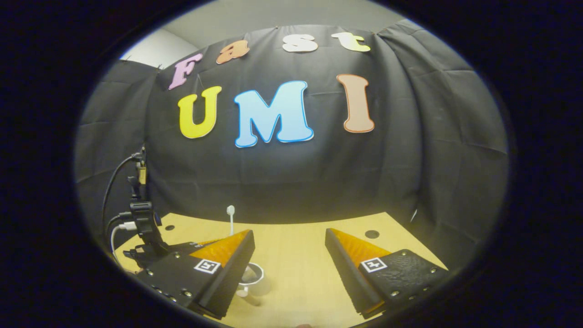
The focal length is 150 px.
The range from the camera to pixel 358,258 is 7.8 cm.
The range from the camera to pixel 354,178 is 57.6 cm.
The range from the camera to pixel 281,273 is 28.2 cm.
The range from the camera to pixel 362,247 is 9.3 cm.
The range from the camera to pixel 351,228 is 45.1 cm.
The range from the camera to pixel 248,176 is 62.0 cm.
